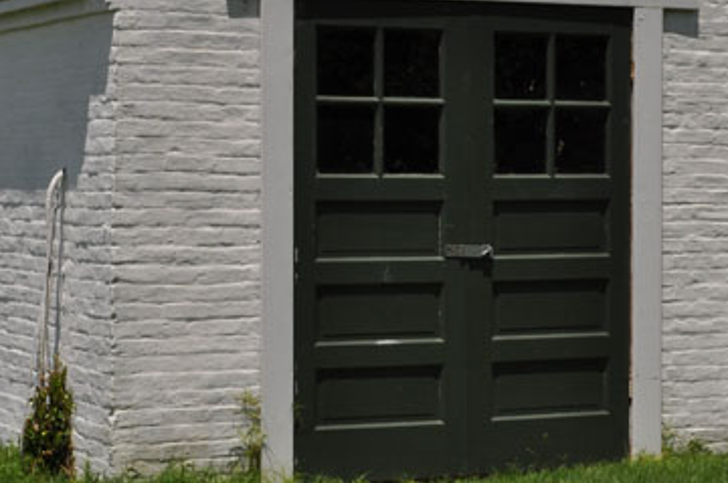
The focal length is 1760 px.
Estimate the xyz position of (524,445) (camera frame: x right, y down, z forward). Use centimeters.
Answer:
(93, 118, 1027)

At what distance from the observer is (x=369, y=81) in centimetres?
982

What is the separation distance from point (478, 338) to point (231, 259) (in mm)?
1527

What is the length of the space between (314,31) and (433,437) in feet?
7.84

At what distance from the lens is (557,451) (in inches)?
409

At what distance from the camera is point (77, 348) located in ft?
32.3

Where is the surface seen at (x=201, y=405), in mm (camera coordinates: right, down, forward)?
(-886, 890, 9611)

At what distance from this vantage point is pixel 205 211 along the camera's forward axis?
9.53m

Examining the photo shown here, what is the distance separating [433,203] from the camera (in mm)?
9923

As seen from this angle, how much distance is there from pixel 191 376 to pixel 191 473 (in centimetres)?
52

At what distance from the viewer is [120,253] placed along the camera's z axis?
370 inches

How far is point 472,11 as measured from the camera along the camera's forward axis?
9987 mm

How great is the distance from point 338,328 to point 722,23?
3.07m

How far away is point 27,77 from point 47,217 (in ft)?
3.39

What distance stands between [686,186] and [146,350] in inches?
135

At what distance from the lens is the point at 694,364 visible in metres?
10.7

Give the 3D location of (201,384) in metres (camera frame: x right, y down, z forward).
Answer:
(-0.89, 0.78, 9.60)

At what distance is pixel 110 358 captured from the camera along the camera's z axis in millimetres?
9411
